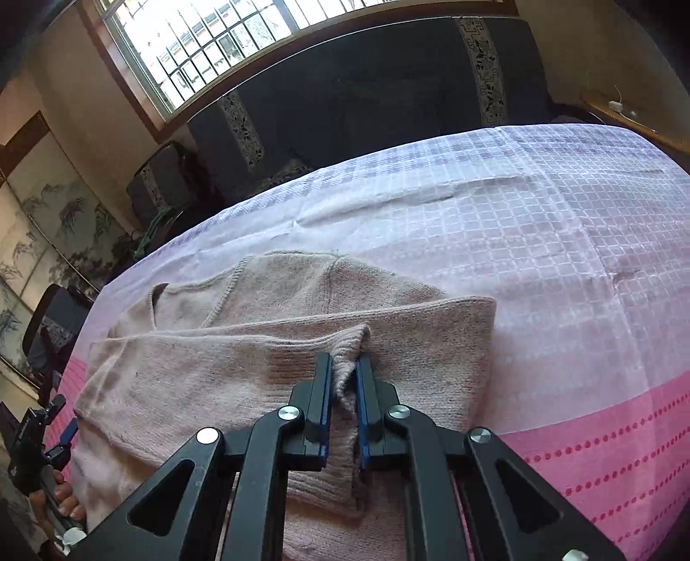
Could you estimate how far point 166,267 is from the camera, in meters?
Its depth is about 0.343m.

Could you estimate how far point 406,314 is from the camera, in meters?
Its depth is about 0.127m.

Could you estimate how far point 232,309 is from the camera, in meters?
Its depth is about 0.201m.

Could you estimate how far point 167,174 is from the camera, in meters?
Its depth is about 1.137m.

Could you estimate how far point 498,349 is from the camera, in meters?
Its depth is about 0.116m.

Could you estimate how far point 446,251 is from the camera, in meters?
Its depth is about 0.166m.

